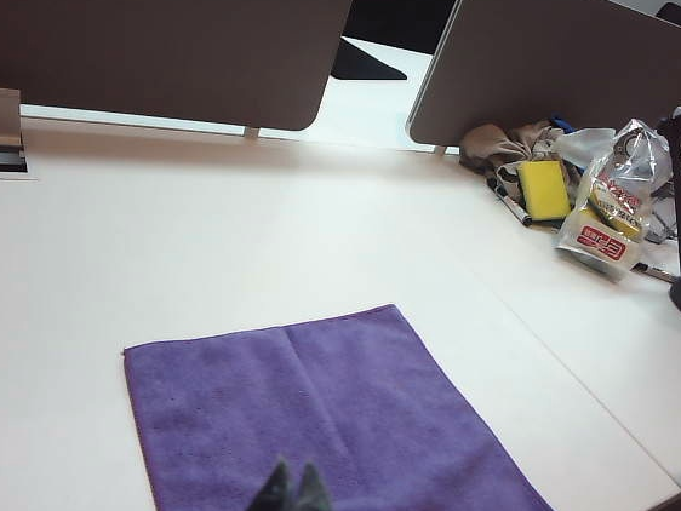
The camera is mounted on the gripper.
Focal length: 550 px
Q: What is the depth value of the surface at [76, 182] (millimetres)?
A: The surface at [76, 182] sits about 635 millimetres away.
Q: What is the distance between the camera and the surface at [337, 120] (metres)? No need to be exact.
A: Close to 1.07 metres.
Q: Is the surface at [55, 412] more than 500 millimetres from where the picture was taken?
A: no
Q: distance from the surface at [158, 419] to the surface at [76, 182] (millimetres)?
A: The distance is about 343 millimetres.
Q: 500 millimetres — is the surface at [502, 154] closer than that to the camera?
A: no
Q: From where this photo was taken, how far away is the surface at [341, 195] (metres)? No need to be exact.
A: About 0.81 metres.
